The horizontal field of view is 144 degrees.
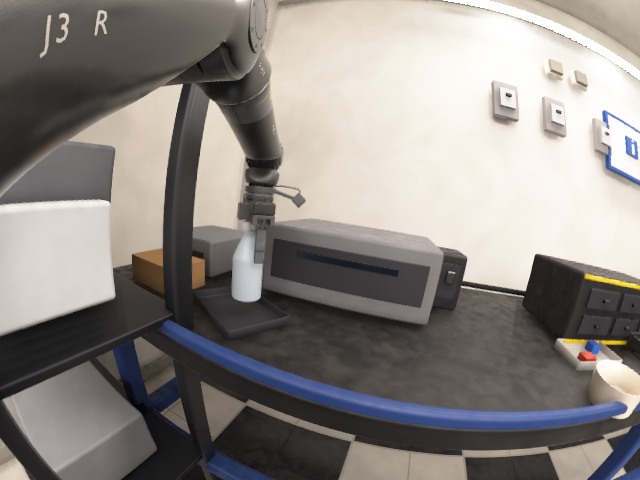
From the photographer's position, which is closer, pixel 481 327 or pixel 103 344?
pixel 103 344

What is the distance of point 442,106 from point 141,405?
7.041 feet

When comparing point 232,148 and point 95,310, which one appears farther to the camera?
point 232,148

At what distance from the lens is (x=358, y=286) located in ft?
2.087

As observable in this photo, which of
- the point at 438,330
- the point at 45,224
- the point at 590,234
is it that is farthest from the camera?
the point at 590,234

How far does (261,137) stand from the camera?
37.6cm

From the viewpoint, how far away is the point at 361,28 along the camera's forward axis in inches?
55.71

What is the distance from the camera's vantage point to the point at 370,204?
1574 mm

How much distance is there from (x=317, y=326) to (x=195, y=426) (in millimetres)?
432

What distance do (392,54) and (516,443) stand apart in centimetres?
199.8

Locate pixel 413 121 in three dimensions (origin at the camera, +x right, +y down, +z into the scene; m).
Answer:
(0.593, -0.752, 1.421)

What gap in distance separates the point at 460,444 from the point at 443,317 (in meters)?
0.454

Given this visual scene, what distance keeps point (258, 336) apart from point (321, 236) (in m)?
0.295

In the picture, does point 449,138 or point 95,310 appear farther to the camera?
point 449,138

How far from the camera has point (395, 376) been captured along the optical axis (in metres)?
0.405

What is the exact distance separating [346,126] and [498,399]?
162.4 cm

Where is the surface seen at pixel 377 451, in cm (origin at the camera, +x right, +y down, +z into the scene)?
(27.8, 102.3, 91.1)

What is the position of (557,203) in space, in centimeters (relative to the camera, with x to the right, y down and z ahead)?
(158.6, -24.4, 116.2)

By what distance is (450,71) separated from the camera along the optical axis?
1286 millimetres

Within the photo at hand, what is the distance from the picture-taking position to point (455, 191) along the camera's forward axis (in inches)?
55.04

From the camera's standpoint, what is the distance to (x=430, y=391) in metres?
0.360

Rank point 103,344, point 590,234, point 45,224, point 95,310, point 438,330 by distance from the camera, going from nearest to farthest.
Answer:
1. point 45,224
2. point 103,344
3. point 95,310
4. point 438,330
5. point 590,234

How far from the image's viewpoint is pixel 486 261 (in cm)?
137.8
